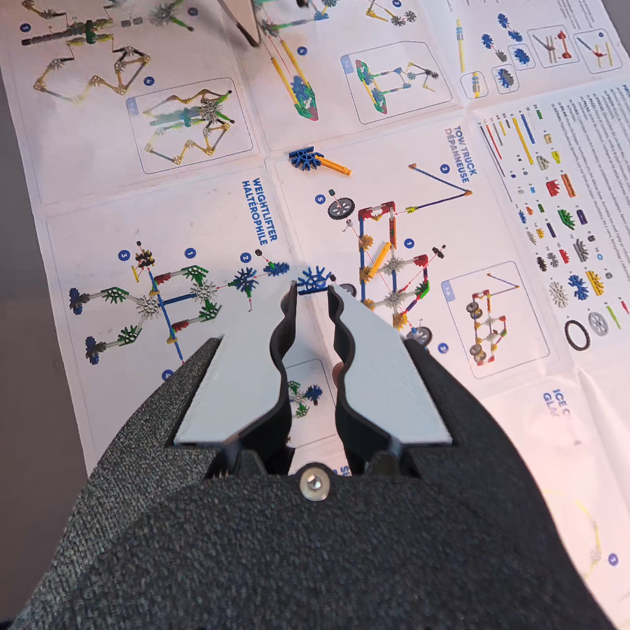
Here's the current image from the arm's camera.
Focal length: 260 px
Prompt: Need the closer of the spot at <409, 356> and the spot at <601, 182> to the camera.
Response: The spot at <409, 356>

Prompt: So how far away from us is the spot at <43, 449> in this picture? In centimetres, please.
Response: 14.5 centimeters

Prompt: camera to the spot at <113, 177> distance pls
In centimetres, please.
Response: 16.5 centimeters

